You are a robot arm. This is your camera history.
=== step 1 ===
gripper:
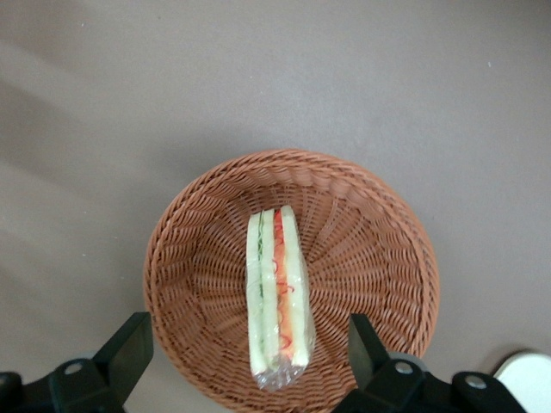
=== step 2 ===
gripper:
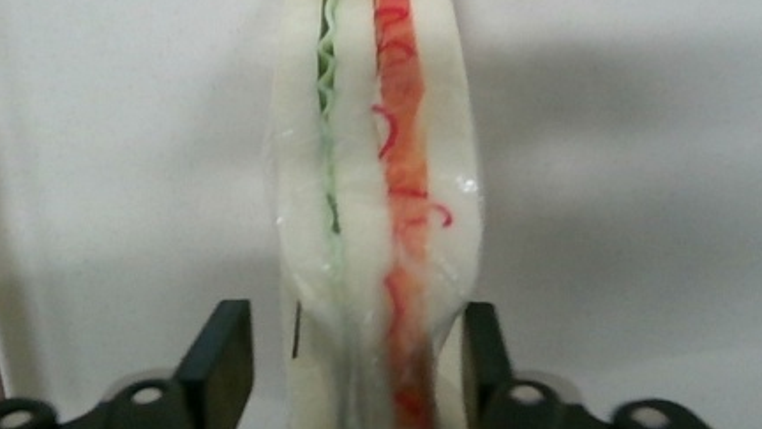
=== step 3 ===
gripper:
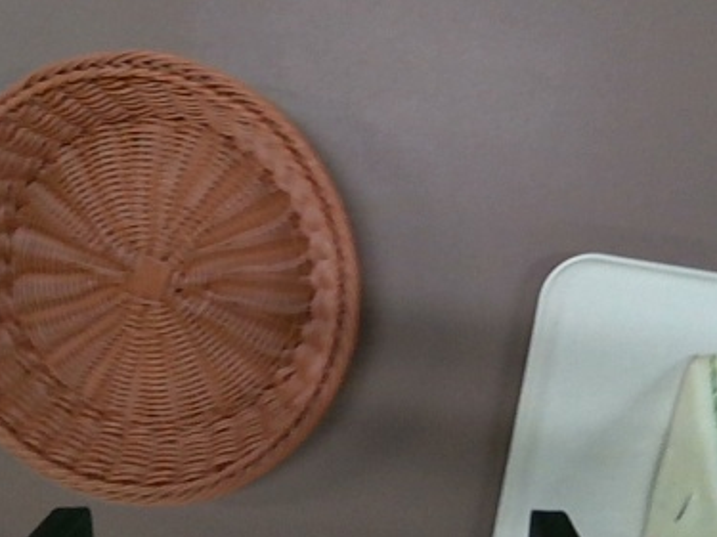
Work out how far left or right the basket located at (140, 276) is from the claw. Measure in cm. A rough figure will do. 15 centimetres left
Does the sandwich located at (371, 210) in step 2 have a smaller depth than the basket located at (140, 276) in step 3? yes
